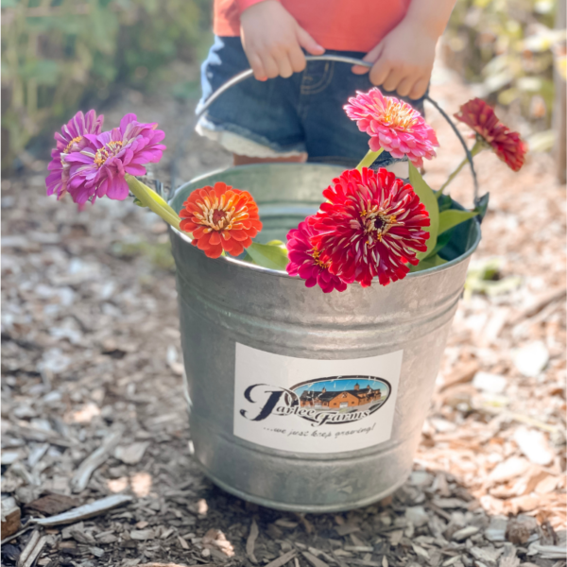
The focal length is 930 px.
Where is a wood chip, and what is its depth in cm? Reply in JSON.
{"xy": [84, 510], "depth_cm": 96.1}
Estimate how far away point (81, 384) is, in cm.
118.9
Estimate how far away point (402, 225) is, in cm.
75.4
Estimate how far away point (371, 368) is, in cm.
85.0
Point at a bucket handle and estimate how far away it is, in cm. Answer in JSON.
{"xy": [337, 60], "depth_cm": 85.9}
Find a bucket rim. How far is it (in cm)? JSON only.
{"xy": [284, 273], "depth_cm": 79.8}
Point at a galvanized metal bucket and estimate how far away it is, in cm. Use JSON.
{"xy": [307, 359], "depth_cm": 84.0}
